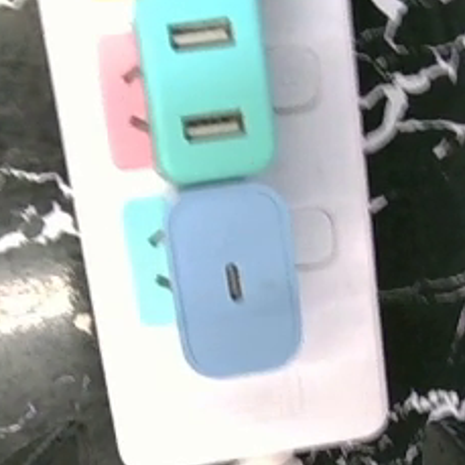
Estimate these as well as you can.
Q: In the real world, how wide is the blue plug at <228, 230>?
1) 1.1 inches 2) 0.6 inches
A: 1
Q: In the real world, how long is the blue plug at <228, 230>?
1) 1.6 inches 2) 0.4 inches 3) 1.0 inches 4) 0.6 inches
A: 1
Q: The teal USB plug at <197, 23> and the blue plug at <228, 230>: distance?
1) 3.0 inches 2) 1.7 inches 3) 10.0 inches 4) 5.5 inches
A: 2
